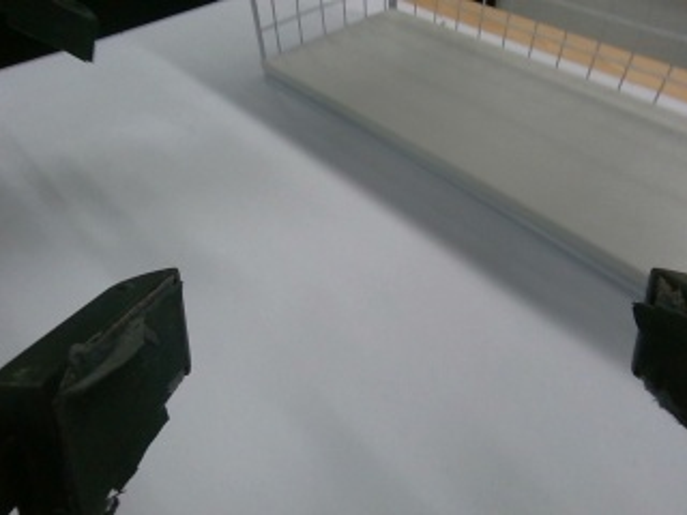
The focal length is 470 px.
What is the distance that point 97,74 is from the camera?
0.412 meters

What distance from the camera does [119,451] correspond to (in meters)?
0.069

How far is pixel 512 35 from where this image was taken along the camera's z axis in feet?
1.336

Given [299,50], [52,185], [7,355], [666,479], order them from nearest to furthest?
[666,479] < [7,355] < [52,185] < [299,50]

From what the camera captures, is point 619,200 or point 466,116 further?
point 466,116

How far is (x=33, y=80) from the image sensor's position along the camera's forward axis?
41.1 cm

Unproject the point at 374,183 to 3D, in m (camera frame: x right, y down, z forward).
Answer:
(0.020, -0.047, 0.295)

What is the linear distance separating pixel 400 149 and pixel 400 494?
0.212 meters

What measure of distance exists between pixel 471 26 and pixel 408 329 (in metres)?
0.329

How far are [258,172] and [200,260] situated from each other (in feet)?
0.258

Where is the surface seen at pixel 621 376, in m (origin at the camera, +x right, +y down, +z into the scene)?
(0.123, 0.053, 0.200)

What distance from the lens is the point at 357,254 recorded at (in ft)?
0.844

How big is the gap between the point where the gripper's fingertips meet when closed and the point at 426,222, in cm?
16.4

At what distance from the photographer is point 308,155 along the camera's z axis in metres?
0.319

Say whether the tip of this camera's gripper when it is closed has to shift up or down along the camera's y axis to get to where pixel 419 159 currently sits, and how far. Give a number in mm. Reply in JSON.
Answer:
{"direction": "up", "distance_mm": 70}

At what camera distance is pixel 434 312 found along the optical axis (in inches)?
9.03

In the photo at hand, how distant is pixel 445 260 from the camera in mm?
250

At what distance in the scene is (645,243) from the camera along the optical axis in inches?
9.00

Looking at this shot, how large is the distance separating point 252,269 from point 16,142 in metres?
0.228

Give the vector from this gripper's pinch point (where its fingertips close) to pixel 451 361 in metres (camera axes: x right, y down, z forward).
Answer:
(0.035, 0.041, 0.099)

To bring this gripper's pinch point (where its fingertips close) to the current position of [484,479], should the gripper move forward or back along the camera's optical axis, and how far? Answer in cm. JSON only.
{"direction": "forward", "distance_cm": 6.6}

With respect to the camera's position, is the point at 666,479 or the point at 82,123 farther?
the point at 82,123

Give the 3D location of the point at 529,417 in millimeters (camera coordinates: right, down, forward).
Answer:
(78, 67, 192)

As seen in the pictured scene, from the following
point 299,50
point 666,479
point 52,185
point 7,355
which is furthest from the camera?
point 299,50

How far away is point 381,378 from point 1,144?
32.7 cm

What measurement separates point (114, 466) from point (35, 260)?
0.806 ft

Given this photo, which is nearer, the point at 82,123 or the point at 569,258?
the point at 569,258
